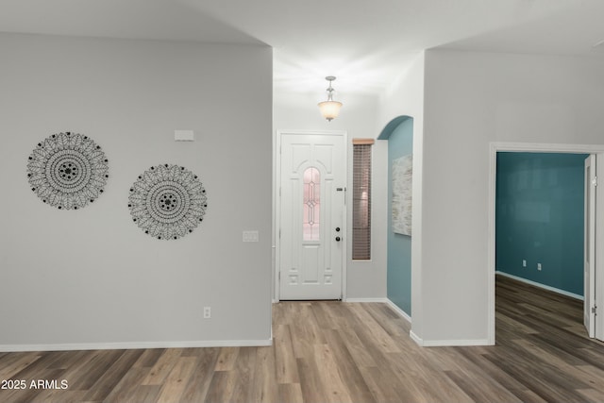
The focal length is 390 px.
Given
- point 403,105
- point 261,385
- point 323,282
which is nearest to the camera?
point 261,385

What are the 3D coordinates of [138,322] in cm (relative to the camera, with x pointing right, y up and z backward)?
(-157, -116, -374)

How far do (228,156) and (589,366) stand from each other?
374 centimetres

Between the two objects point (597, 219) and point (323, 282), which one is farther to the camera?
point (323, 282)

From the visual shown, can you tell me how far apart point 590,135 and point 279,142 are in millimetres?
3593

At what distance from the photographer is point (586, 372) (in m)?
3.25

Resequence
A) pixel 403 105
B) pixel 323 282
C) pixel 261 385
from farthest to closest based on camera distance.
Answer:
pixel 323 282 > pixel 403 105 > pixel 261 385

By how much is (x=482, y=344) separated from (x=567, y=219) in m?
3.43

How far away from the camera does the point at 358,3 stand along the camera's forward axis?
9.85 ft

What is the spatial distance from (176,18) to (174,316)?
2.71 metres

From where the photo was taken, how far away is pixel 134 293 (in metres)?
3.74

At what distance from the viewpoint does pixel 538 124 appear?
3.95m

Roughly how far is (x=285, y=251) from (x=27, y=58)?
3625 millimetres

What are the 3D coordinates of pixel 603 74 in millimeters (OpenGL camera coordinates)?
(3114, 1316, -4023)

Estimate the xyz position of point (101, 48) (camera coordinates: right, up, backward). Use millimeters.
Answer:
(-1925, 1468, -3740)

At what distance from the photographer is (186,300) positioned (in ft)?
12.4

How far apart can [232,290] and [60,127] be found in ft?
7.37

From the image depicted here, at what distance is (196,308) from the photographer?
12.4 ft

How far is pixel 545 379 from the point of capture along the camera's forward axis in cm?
311

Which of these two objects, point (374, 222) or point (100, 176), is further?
point (374, 222)

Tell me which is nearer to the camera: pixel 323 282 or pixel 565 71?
pixel 565 71

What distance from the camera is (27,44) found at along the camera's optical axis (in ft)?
12.0

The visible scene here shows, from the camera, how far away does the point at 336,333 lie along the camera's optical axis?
4172 mm
